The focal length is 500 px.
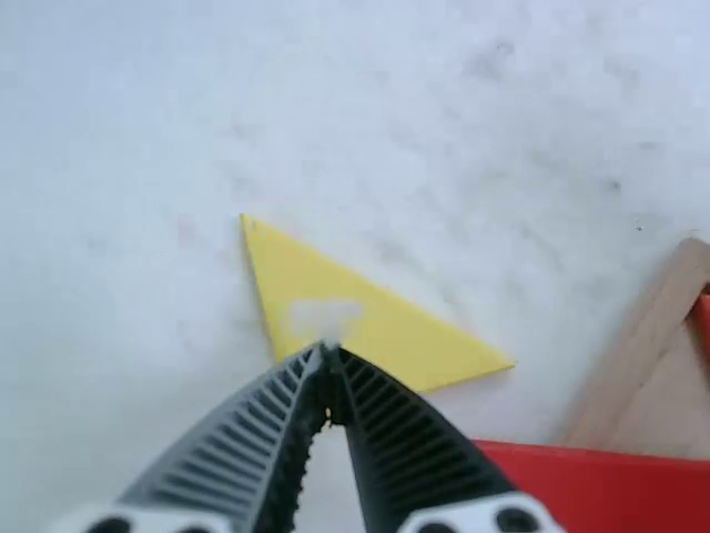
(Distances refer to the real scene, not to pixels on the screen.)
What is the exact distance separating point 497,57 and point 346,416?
0.411 feet

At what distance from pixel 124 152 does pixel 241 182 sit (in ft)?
0.143

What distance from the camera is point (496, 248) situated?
0.515 ft

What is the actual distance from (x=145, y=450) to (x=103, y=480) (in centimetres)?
1.7

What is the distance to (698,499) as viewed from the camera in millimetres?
137

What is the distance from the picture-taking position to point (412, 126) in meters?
0.165

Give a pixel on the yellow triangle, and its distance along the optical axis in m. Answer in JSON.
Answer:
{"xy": [366, 317], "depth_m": 0.157}

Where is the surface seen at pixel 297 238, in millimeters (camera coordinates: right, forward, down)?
(-19, 164, -9)

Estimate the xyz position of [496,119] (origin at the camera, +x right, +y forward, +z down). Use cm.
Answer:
(4.6, 16.2, -4.7)

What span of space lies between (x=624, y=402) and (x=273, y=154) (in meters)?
0.133

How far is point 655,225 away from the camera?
0.153 meters

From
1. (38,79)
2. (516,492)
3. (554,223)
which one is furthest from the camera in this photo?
(38,79)

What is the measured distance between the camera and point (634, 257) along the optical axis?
0.153 m

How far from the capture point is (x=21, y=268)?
0.173 m

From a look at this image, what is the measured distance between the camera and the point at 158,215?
6.70 inches

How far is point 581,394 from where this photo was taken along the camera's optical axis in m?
0.149

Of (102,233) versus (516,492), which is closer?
(516,492)

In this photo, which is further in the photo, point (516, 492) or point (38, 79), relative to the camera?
point (38, 79)
